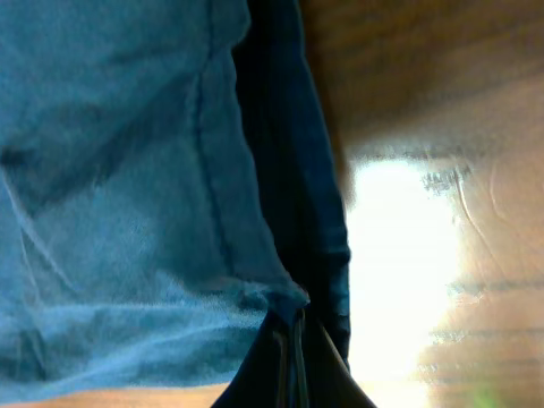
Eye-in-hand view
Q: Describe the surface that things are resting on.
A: It is a shiny brown wooden surface with a bright glare on it.
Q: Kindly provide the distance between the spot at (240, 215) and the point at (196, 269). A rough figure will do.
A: 28 mm
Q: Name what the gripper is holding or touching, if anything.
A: The edge of a blue cloth
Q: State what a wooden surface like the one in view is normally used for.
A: It is normally used as a flat place to put things down or work on.
